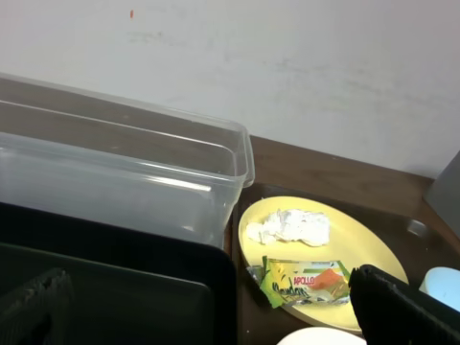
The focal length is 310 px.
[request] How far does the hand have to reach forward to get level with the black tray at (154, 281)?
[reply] 140 mm in the pointing direction.
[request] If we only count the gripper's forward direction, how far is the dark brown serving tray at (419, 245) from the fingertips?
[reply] It's 262 mm.
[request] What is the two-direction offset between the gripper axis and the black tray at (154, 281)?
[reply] To center the black tray at (154, 281) on the tool axis, the gripper moves 49 mm to the left and 141 mm down.
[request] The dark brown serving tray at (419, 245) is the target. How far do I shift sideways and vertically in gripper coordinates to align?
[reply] To center the dark brown serving tray at (419, 245) on the tool axis, the gripper moves 284 mm to the right and 200 mm down.
